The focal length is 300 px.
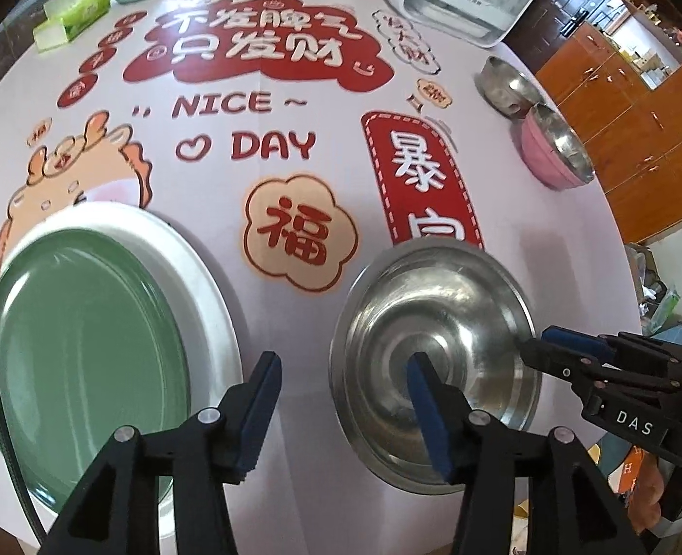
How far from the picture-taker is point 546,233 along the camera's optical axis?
29.4 centimetres

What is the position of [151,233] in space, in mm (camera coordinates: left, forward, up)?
(118, 159, 28)

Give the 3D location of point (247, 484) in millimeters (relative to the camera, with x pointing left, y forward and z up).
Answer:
(58, 147, -128)

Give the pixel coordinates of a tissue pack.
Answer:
(75, 10)

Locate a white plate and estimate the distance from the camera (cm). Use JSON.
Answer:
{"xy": [205, 294], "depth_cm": 15.9}

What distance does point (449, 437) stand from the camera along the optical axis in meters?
0.071

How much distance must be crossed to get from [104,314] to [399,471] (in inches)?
7.10

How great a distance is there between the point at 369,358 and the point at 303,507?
4.36 inches

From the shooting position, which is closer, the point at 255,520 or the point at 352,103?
the point at 255,520

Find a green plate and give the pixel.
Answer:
(84, 342)

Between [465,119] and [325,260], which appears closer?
[325,260]

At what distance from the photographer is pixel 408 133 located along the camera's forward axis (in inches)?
10.76

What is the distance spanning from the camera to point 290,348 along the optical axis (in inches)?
7.16

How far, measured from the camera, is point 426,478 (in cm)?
12.9

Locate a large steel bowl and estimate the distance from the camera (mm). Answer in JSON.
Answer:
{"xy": [451, 305], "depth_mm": 199}

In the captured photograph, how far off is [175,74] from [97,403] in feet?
1.009

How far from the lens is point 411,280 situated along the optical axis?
0.185m

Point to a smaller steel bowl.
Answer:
[507, 84]

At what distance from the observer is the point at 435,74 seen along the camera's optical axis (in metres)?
0.337

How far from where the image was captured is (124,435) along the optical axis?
0.196 ft

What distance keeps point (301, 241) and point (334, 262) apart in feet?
0.088

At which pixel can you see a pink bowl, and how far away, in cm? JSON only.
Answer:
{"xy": [555, 155], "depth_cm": 26.0}

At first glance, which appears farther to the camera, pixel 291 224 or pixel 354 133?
pixel 354 133
